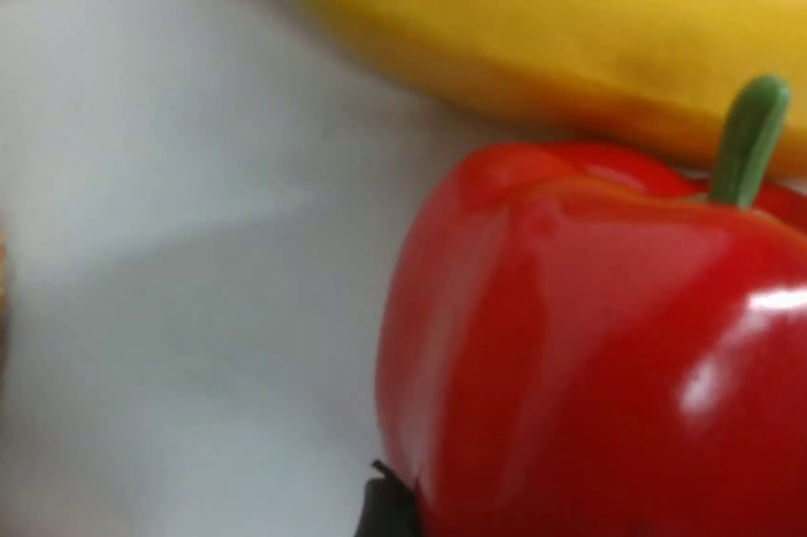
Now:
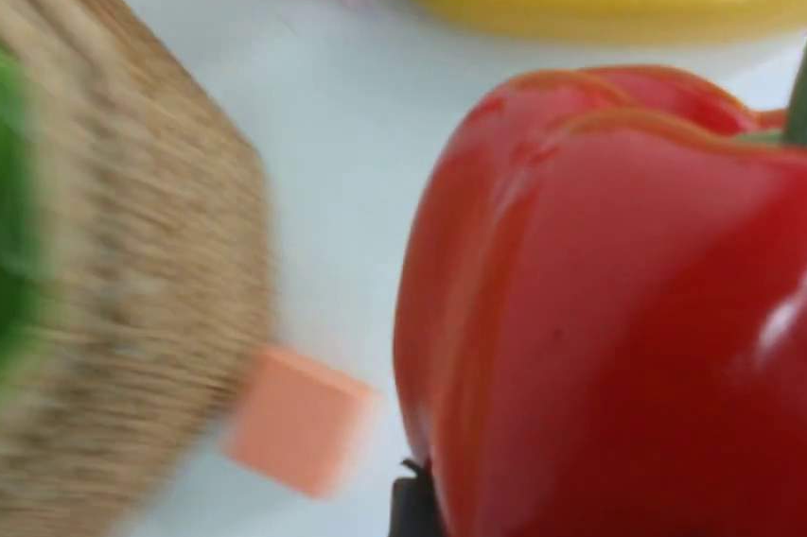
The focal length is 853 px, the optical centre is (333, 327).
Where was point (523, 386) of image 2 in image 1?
moved
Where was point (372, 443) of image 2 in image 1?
out of view
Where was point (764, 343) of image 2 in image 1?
moved
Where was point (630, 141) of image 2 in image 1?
moved
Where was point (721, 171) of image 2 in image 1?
moved
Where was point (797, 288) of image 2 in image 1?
moved
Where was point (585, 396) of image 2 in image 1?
on the gripper
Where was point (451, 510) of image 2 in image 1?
on the gripper
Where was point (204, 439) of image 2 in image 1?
out of view
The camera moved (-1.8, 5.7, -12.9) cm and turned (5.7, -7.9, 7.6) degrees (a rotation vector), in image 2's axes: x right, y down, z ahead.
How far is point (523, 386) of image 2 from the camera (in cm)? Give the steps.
Match in image 1: it moved, so can't triangulate
Depth: about 7.7 cm
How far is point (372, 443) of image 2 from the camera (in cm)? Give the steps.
Match in image 1: out of view, so can't triangulate
Depth: about 27.6 cm
